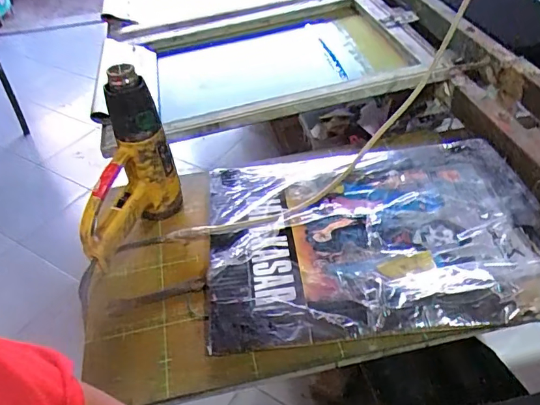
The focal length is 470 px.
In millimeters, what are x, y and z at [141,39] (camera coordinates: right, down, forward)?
(-331, -419, 1210)

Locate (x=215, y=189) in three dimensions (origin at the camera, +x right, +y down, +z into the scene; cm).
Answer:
(-8.6, -2.1, 74.1)

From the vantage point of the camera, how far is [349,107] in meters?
1.58

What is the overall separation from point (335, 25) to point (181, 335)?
0.93 m

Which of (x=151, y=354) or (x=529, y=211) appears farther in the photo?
(x=529, y=211)

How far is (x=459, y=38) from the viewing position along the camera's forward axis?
912mm

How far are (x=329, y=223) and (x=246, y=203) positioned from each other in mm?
129

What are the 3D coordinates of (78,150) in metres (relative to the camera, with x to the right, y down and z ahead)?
(-0.994, -0.272, 2.448)

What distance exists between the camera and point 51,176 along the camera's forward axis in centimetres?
231.0

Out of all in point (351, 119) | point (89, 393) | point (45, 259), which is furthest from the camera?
point (45, 259)

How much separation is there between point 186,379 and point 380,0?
1.03m

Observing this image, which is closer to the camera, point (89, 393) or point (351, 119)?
point (89, 393)

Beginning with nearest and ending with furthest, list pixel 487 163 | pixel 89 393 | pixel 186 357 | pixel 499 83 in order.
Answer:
pixel 89 393 → pixel 186 357 → pixel 487 163 → pixel 499 83

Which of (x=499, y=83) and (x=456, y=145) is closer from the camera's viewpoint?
(x=456, y=145)

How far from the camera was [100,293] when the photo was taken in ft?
2.11

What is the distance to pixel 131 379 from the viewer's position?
1.770ft

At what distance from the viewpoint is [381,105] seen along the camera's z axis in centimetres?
104.9

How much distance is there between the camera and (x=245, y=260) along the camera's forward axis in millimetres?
629

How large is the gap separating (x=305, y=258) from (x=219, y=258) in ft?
0.38

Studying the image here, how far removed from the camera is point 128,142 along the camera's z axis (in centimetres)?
62.6

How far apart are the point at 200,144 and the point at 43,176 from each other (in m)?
0.85

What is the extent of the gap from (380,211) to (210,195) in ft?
0.85

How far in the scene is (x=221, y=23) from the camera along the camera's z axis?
1234mm
